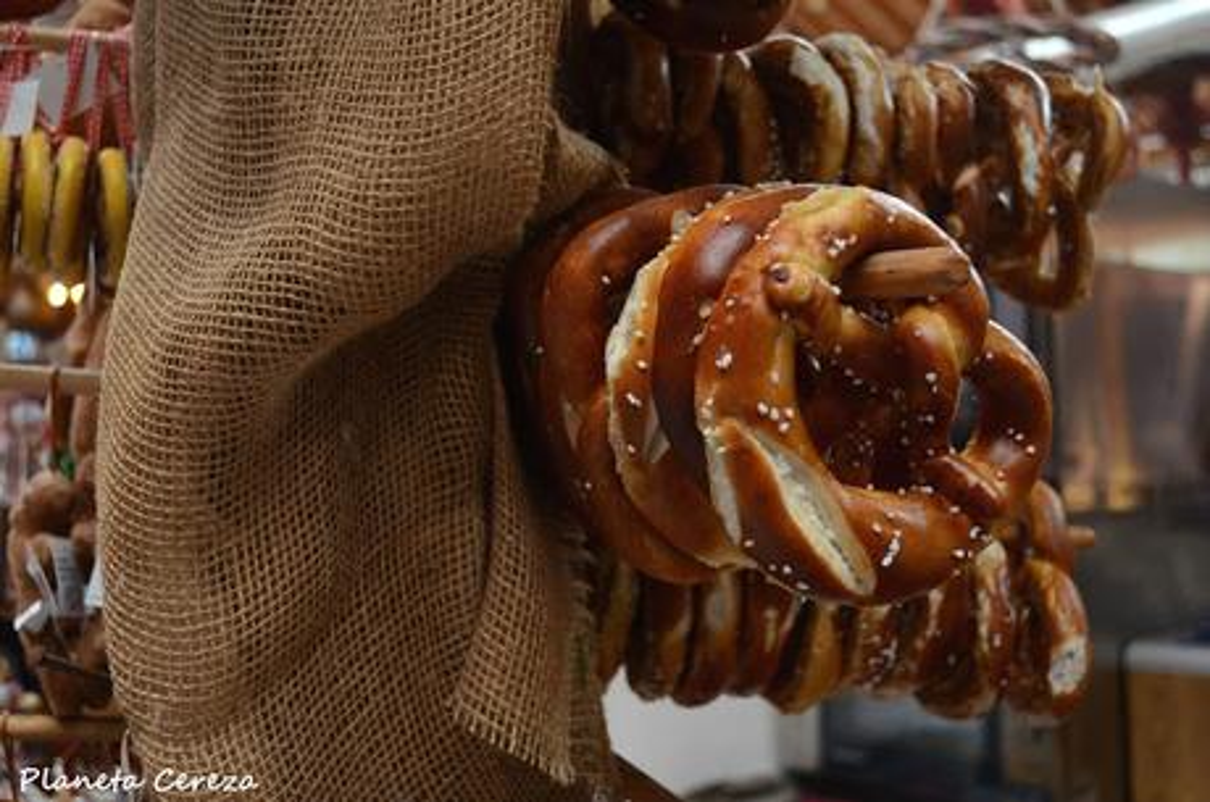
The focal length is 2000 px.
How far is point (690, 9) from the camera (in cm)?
91.7
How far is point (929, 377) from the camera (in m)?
0.766
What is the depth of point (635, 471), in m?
0.815
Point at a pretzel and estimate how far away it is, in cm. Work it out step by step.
Position in the image: (774, 429)
Opposite edges: (790, 203), (837, 598)
Apparent span = √((837 - 790)² + (598 - 203)²) = 398 px
True span ≈ 15.0 cm
Distance = focal length · true span / apparent span = 2000 · 15.0 / 398 = 75.4 cm
